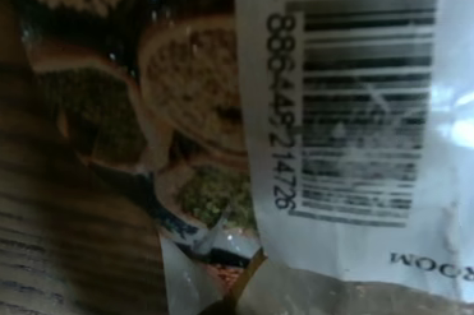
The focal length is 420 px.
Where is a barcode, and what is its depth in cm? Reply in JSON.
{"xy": [368, 40], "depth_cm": 5.7}
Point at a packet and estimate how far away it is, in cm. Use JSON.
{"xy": [371, 134], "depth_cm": 6.3}
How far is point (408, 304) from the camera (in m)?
0.090
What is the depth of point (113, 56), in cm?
6.3
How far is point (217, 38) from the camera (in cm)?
5.9
